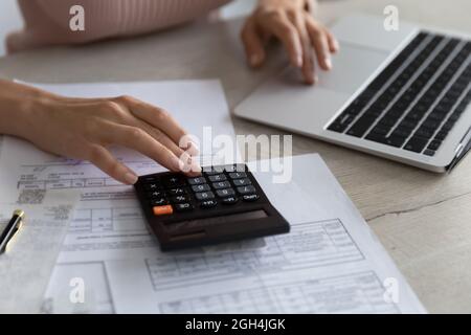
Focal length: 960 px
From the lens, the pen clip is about 77.2 centimeters away.
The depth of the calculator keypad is 80.5 centimeters.
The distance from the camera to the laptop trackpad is 102.9 centimeters.
